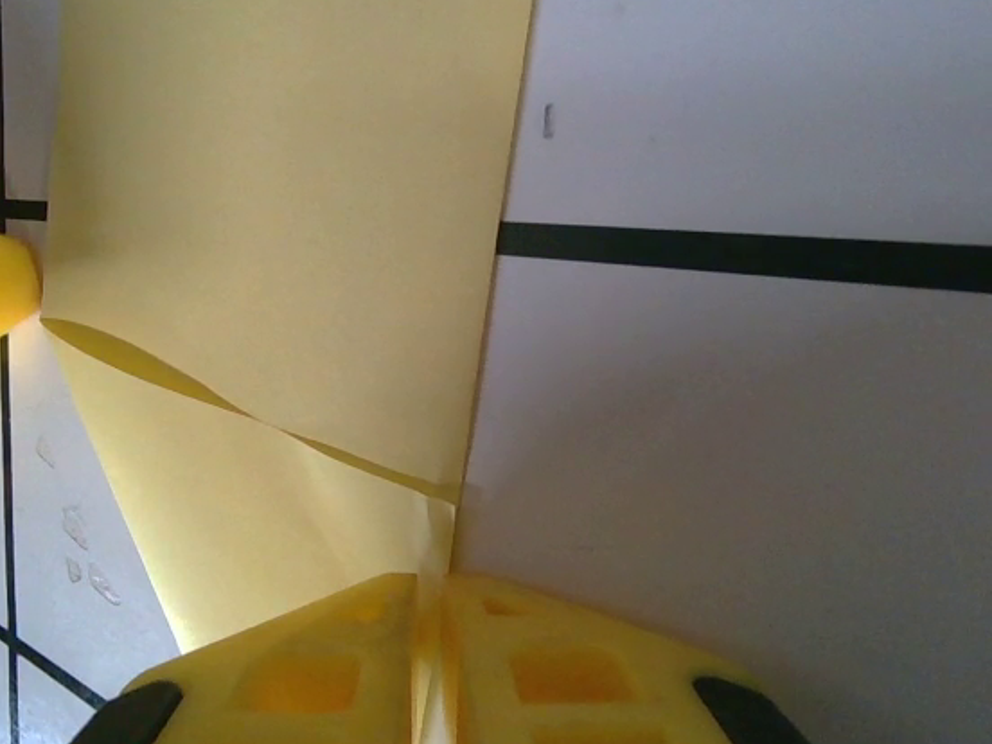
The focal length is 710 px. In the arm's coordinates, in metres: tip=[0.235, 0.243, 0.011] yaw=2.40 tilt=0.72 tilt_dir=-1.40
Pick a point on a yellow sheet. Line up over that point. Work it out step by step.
Yellow sheet: at (292, 79)
Spot straight below the gripper: (439, 604)
Error right in the picture ≈ -0.022 m
Error up in the picture ≈ 0.072 m
Picture right, in the arm's axes = (cos(yaw), sin(yaw)) = (cos(2.40), sin(2.40)) = (-0.737, 0.675)
Picture up, in the arm's axes = (-sin(yaw), cos(yaw)) = (-0.675, -0.737)
Move = error right × picture right + error up × picture up = -0.022 × (-0.737, 0.675) + 0.072 × (-0.675, -0.737) = (-0.032, -0.068) m
Target = tip + move = (0.235, 0.243) + (-0.032, -0.068) = (0.203, 0.175) m
Length of the move = √((-0.032)² + (-0.068)²) = 0.075 m
Lined up to begin with (within 0.02 m)? 0.075 ≥ 0.02, so no
